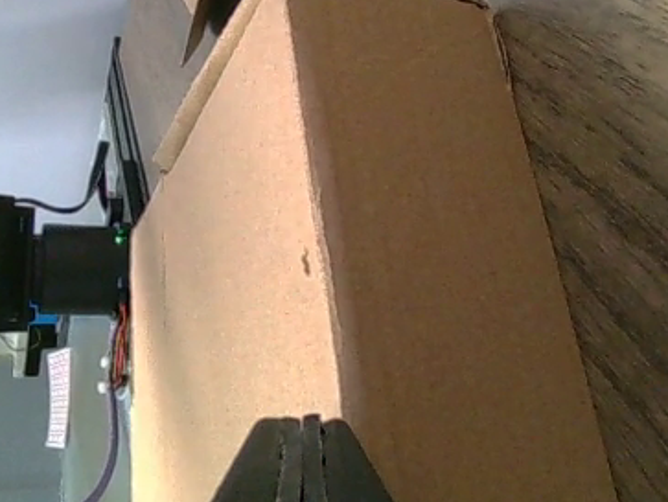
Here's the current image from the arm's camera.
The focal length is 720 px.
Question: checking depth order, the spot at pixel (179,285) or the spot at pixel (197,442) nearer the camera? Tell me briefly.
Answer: The spot at pixel (197,442) is the nearer one.

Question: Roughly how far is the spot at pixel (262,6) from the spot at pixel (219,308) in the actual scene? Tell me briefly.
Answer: That's roughly 6.3 centimeters.

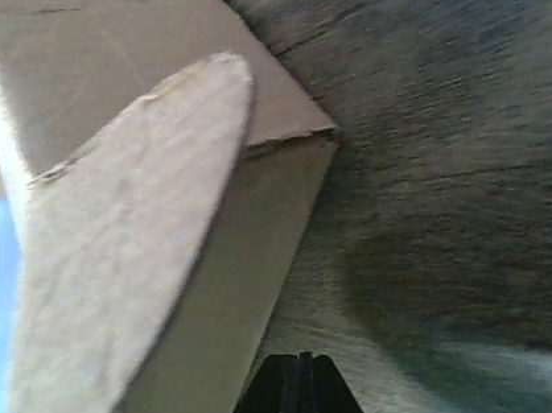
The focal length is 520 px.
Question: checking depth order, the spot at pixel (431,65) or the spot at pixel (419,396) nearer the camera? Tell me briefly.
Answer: The spot at pixel (431,65) is the nearer one.

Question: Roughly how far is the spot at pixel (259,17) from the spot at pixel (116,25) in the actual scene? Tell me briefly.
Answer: That's roughly 3.1 centimeters.

